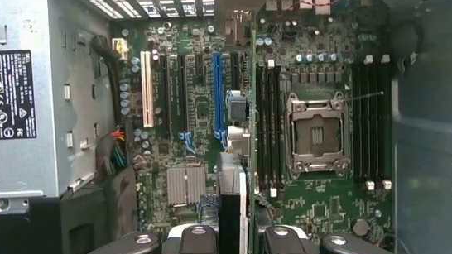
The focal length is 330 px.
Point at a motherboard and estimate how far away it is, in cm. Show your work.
Location: (297, 83)
Endpoints: (125, 129), (389, 116)
Span in the image = sqrt((389 - 125)**2 + (129 - 116)**2) = 264 px
Actual span ~ 31.1 cm
Depth = focal length * actual span / span in the image = 330 * 31.1 / 264 = 38.9 cm
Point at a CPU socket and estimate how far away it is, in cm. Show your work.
Location: (315, 127)
Endpoints: (315, 101), (318, 171)
Span in the image = sqrt((318 - 315)**2 + (171 - 101)**2) = 70 px
Actual span ~ 8.4 cm
Depth = focal length * actual span / span in the image = 330 * 8.4 / 70 = 39.6 cm
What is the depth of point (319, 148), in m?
0.387
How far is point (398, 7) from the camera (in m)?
0.333
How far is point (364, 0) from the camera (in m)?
0.362
